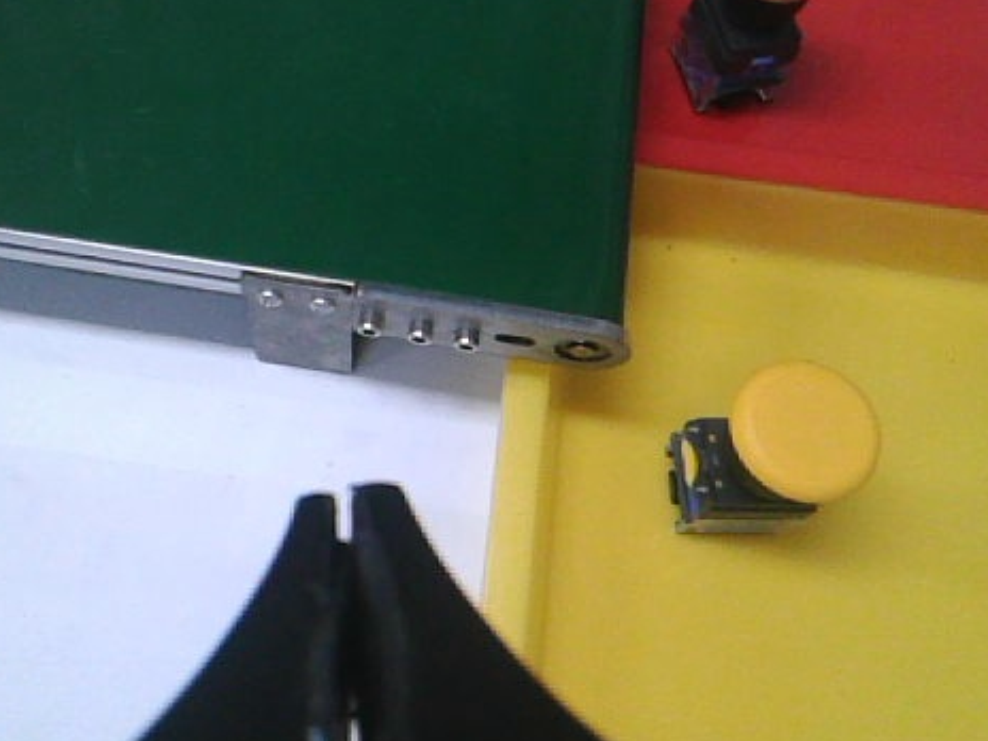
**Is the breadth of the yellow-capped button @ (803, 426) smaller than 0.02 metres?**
No

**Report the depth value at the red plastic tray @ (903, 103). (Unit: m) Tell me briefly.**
0.406 metres.

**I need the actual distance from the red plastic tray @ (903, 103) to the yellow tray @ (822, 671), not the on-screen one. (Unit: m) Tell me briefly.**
Somewhere around 0.217 metres.

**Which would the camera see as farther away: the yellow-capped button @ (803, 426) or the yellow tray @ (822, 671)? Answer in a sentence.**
My answer is the yellow tray.

